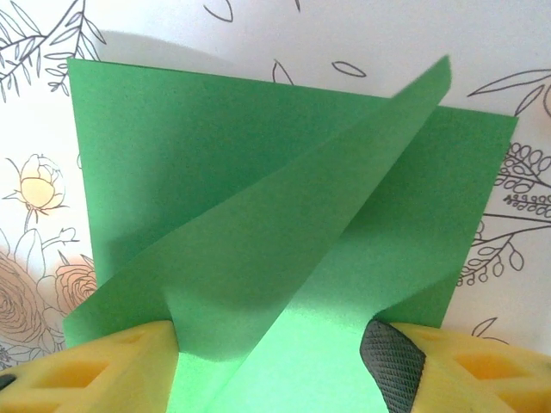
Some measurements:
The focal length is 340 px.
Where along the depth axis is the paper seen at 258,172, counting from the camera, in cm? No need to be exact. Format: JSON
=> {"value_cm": 8}
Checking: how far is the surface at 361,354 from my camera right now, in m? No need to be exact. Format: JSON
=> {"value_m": 0.09}
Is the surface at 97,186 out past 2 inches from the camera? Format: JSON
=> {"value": true}
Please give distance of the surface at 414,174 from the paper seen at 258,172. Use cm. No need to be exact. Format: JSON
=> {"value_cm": 3}
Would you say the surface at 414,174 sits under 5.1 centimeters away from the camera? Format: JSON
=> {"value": false}
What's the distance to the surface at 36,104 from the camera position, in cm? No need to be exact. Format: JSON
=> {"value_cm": 9}
